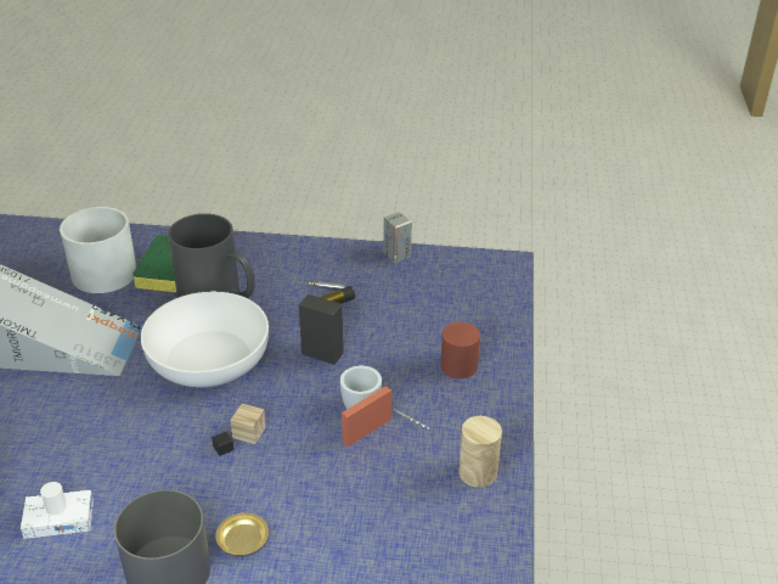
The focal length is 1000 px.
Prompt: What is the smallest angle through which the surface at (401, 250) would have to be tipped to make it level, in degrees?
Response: 90 deg

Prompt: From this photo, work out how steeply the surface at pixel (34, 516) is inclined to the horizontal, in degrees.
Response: 0 deg

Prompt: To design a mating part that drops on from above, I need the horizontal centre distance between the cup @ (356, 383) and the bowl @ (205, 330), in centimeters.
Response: 20.4 cm

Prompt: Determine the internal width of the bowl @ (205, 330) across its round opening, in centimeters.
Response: 14.5 cm

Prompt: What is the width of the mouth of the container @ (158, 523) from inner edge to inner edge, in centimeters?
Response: 7.8 cm

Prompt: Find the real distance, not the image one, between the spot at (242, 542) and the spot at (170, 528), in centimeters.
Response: 7.2 cm

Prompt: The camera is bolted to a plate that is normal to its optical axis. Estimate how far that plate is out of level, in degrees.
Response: 52 deg

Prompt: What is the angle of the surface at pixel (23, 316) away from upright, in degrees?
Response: 62 deg

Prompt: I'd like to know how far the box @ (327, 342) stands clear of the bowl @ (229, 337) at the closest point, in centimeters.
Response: 3.7 cm

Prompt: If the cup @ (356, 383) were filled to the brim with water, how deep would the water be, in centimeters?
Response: 4.0 cm

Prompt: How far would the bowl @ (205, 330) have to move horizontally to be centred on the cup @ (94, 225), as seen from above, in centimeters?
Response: 23.9 cm

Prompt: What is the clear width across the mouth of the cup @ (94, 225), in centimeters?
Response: 8.0 cm

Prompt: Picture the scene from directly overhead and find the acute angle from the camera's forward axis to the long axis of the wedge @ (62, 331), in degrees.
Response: 85 deg

